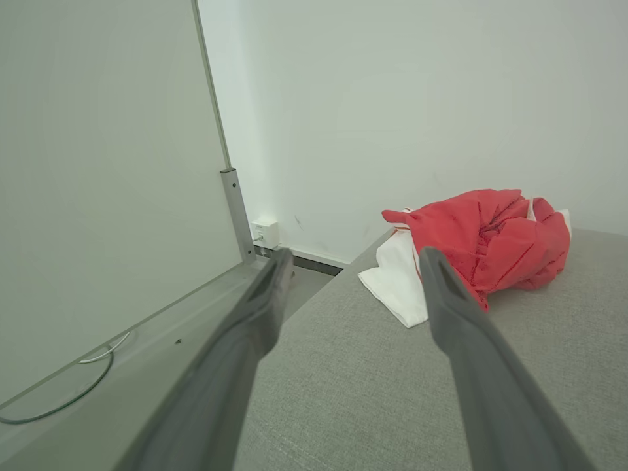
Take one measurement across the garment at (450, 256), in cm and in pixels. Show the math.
Physical size ≈ 26.4 cm
Edges: (359, 277), (570, 230)
Size in pixels = √((570 - 359)² + (277 - 230)²) = 216 px
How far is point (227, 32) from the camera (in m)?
0.894
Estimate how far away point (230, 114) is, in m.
0.990
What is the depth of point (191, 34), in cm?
77.5
